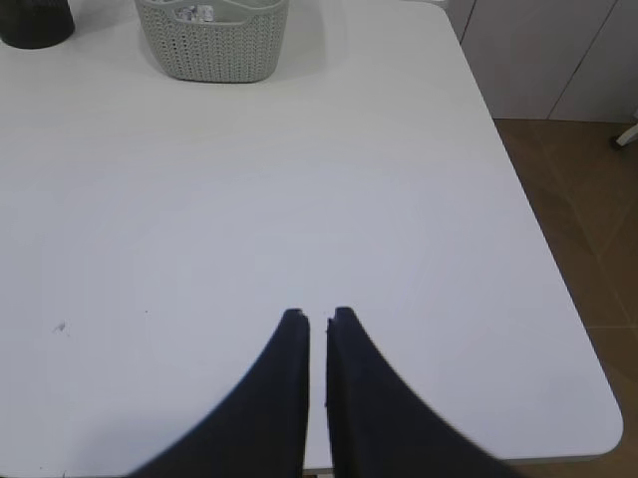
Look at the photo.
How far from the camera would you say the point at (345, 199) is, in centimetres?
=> 44.5cm
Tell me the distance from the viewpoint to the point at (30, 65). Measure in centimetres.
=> 51.9cm
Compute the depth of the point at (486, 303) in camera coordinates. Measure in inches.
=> 15.4in
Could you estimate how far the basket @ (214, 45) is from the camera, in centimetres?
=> 48.6cm
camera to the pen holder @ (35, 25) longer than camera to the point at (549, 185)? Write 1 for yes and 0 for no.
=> 0
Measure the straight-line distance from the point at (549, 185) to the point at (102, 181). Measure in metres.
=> 1.375m
